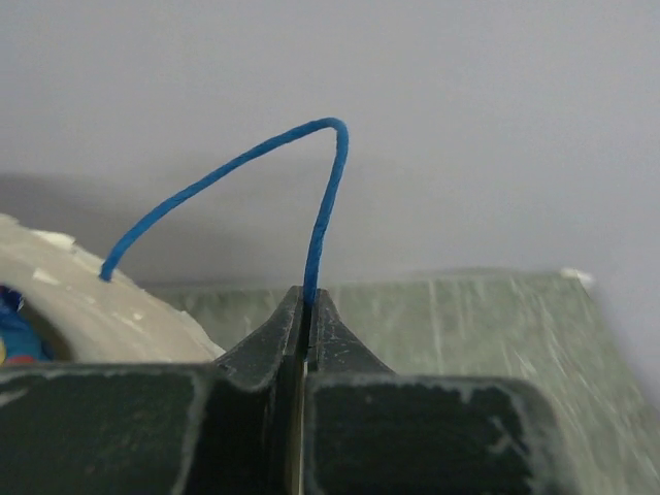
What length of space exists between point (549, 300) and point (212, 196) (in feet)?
1.896

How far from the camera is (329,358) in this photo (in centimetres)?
8.6

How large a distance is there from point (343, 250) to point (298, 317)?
346 millimetres

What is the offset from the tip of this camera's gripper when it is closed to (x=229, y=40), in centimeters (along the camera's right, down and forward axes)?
(-5.4, -13.1, 6.5)

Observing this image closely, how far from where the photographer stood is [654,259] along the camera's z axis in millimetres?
654

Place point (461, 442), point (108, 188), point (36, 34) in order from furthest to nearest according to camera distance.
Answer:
point (108, 188)
point (36, 34)
point (461, 442)

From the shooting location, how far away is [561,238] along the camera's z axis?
1.861 feet

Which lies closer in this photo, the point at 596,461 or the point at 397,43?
the point at 397,43

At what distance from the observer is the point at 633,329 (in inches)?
26.64

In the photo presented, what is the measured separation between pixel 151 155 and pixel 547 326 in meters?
0.609

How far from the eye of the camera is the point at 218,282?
1.511ft

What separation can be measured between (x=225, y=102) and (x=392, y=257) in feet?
1.012

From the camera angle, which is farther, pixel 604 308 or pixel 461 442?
pixel 604 308

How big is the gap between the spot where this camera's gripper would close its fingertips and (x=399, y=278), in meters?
0.431

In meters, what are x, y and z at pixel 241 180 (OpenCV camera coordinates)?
(-0.069, -0.055, 0.319)

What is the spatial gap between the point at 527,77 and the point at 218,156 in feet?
0.739

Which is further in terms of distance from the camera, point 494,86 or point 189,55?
point 494,86

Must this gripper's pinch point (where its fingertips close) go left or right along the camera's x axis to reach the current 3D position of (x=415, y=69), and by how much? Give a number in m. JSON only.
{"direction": "right", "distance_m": 0.054}

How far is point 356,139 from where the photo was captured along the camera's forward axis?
11.90 inches

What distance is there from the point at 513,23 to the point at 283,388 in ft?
0.853

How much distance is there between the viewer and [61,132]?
0.243 metres

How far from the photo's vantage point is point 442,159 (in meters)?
0.345

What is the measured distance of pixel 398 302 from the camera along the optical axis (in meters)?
0.548

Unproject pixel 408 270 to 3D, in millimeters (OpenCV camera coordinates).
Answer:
(110, 28, 558)

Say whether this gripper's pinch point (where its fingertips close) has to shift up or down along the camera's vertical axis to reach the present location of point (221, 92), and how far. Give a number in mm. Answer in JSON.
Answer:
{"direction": "up", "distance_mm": 114}

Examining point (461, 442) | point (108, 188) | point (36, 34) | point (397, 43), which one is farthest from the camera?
point (108, 188)

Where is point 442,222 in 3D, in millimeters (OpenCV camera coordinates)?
(127, -31, 449)
